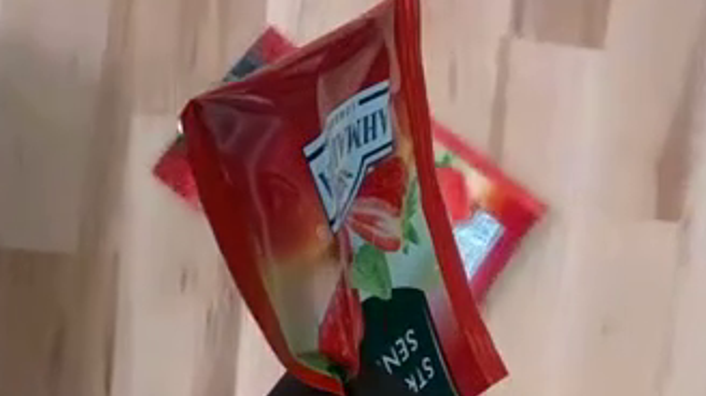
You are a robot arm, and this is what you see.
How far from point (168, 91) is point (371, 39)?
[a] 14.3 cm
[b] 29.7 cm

[a] 14.3 cm

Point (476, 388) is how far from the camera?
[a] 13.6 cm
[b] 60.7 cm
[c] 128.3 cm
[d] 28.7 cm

[a] 13.6 cm

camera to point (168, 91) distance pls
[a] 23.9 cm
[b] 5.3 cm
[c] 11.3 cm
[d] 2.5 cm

[a] 23.9 cm

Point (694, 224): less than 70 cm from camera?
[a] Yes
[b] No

[a] Yes

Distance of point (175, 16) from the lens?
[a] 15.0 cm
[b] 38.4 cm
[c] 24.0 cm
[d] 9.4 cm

[c] 24.0 cm

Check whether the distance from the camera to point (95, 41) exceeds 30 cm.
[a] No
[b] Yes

[a] No

